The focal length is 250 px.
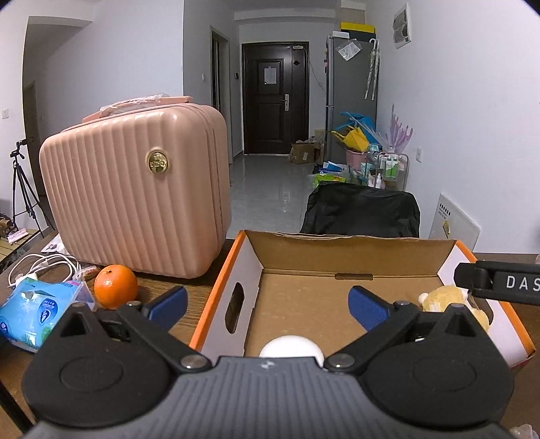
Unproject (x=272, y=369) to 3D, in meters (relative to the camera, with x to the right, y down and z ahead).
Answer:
(0.001, 0.036, 0.056)

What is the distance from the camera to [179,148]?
245 millimetres

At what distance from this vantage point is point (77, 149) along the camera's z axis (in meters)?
0.253

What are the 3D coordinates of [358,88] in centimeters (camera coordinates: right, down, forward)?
(95.4, -146.4, 227.9)

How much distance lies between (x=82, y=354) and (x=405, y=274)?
38.8 centimetres

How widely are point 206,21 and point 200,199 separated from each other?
3185mm

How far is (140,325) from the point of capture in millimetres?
75

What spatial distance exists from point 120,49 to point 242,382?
3.138m

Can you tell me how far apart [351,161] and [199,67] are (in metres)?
1.982

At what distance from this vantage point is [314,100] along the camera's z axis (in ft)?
12.903

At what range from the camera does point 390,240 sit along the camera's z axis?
315 mm

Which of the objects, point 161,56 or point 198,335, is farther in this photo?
point 161,56

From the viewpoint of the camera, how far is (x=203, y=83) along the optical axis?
2.555 meters

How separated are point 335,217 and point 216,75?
117.17 inches

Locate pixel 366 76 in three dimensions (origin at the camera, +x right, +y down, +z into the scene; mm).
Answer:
(1039, -1584, 2199)

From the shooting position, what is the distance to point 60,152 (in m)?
0.256

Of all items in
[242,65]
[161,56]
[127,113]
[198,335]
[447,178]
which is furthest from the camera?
[242,65]

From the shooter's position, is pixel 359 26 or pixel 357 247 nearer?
pixel 357 247

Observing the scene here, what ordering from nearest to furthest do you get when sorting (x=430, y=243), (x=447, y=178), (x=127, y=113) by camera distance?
(x=127, y=113)
(x=430, y=243)
(x=447, y=178)

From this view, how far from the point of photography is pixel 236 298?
0.864 feet

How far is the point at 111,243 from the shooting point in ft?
1.037

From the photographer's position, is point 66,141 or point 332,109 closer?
point 66,141

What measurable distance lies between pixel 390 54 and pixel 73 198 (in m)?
2.492
